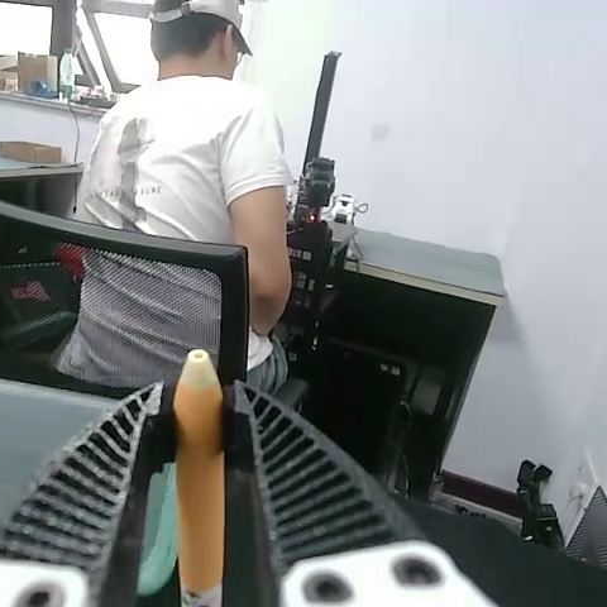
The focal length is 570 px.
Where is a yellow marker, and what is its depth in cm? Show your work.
Position in the image: (199, 395)
Edge pixels: (178, 474), (223, 472)
Apparent span = sqrt((223 - 178)^2 + (474 - 472)^2) = 45 px
True span: about 1.1 cm
Depth = focal length * true span / apparent span = 570 * 1.1 / 45 = 13.9 cm
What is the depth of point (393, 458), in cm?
172.4
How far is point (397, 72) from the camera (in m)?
1.848
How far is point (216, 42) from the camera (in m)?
0.950
